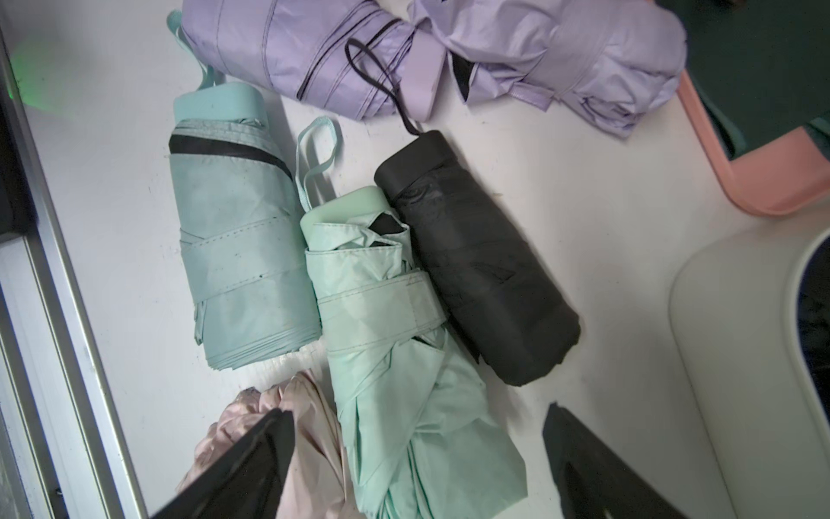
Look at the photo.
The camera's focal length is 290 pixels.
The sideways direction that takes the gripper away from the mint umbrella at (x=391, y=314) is right.
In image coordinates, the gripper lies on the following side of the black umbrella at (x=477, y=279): left.
